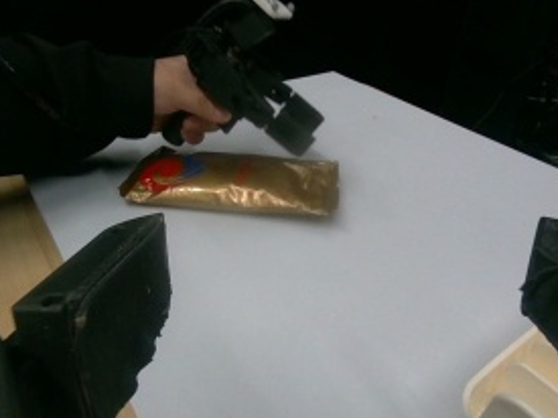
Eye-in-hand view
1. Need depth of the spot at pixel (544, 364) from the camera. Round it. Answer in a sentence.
Relative to the camera, the spot at pixel (544, 364) sits at a depth of 25 cm.
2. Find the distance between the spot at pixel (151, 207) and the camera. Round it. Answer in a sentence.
The spot at pixel (151, 207) appears at a camera distance of 41 cm.
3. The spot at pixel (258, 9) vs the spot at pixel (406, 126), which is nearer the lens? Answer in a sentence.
Looking at the spot at pixel (258, 9) and the spot at pixel (406, 126), the camera sits closer to the spot at pixel (258, 9).
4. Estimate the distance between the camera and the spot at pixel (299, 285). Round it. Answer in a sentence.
Looking through the camera, the spot at pixel (299, 285) is about 33 cm away.
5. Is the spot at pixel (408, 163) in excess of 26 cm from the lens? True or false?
True
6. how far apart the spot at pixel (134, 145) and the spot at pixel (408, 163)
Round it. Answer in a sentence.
Going straight from the spot at pixel (134, 145) to the spot at pixel (408, 163) covers 31 cm.
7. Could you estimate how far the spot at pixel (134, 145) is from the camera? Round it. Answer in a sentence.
Along the camera's viewing axis, the spot at pixel (134, 145) is 51 cm out.
